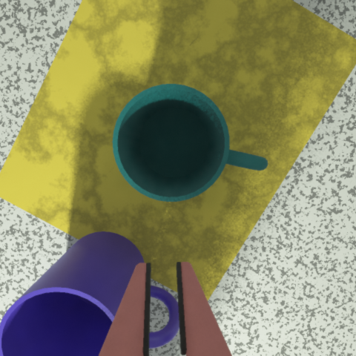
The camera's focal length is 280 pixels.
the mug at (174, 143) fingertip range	155 millimetres.
